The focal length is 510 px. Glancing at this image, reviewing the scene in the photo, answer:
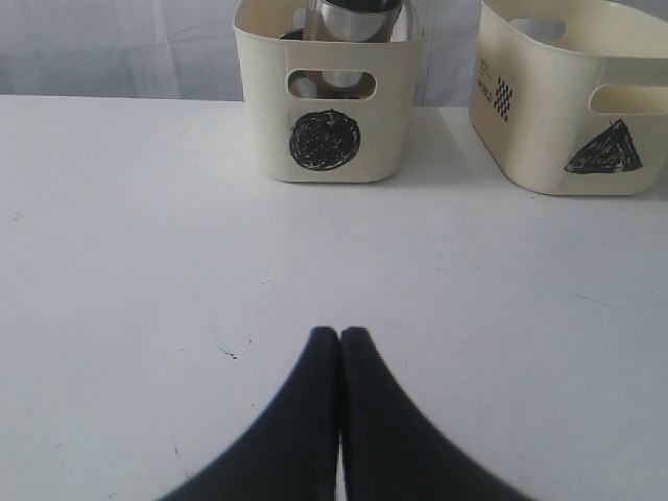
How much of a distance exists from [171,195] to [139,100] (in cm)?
25.5

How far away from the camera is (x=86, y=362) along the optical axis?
12.68 inches

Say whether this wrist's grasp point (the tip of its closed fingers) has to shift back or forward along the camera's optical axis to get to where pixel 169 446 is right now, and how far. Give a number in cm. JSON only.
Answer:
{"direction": "forward", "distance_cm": 15.8}

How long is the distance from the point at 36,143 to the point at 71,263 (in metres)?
0.244

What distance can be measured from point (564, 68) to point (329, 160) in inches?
8.57

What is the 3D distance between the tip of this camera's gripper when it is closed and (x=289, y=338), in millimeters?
231

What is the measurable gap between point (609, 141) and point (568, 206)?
2.73 inches

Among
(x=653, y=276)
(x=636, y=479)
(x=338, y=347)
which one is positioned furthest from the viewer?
(x=653, y=276)

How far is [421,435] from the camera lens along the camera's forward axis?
75mm

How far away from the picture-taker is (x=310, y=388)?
0.088 m

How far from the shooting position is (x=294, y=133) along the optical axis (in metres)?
0.477

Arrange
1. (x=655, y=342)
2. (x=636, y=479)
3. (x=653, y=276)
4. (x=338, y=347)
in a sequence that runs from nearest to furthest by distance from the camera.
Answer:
(x=338, y=347) < (x=636, y=479) < (x=655, y=342) < (x=653, y=276)

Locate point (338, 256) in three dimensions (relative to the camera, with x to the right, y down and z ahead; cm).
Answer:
(0.5, 2.4, 42.2)

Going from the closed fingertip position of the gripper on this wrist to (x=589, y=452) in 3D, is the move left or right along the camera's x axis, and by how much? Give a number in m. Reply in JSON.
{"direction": "right", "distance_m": 0.139}

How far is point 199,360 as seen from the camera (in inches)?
12.85

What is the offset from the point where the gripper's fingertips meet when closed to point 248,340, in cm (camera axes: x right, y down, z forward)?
(-5.7, 4.3, 22.2)

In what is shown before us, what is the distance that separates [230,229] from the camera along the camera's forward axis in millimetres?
449

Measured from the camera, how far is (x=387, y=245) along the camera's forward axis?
438 mm

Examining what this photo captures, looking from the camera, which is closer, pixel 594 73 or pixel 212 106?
pixel 594 73

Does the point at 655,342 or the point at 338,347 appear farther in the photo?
the point at 655,342

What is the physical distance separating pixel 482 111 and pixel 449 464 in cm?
58.2

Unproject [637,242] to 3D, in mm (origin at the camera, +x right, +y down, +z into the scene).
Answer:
(270, 13, 459)

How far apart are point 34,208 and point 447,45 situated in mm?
565

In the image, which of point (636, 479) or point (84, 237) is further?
point (84, 237)

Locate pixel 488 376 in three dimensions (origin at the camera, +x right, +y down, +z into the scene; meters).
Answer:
(0.099, 0.094, 0.326)

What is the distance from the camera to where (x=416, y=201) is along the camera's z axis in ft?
1.636

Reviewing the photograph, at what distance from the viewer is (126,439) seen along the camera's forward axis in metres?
0.280
